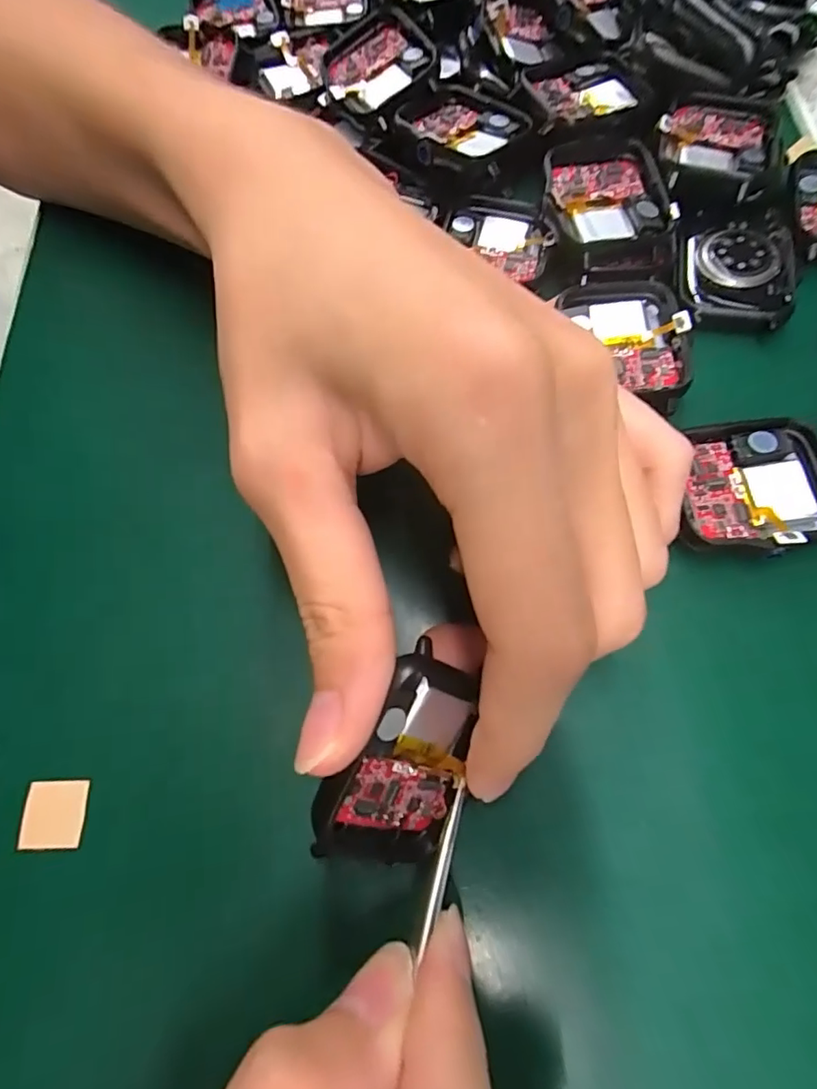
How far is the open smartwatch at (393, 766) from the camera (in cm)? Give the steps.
Edge pixels: (427, 637), (342, 857)
Actual size ≈ 5.4 cm
Apparent size = √((427 - 342)² + (857 - 637)²) = 236 px
Focal length ≈ 550 px
Depth = focal length × actual size / apparent size = 550 × 5.4 / 236 = 12.6 cm
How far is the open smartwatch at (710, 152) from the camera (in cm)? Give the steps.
Edge pixels: (656, 152), (780, 152)
Actual size ≈ 4.2 cm
Apparent size = 780 - 656 = 124 px
Depth = focal length × actual size / apparent size = 550 × 4.2 / 124 = 18.6 cm
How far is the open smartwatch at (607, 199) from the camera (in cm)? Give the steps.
Edge pixels: (544, 192), (666, 192)
Actual size ≈ 4.0 cm
Apparent size = 666 - 544 = 122 px
Depth = focal length × actual size / apparent size = 550 × 4.0 / 122 = 18.0 cm
